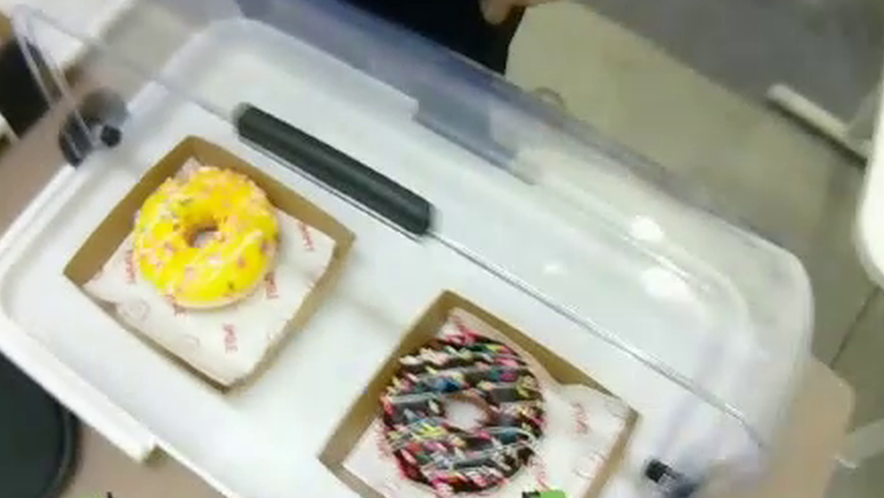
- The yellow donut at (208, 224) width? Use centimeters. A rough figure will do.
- approximately 9 centimetres
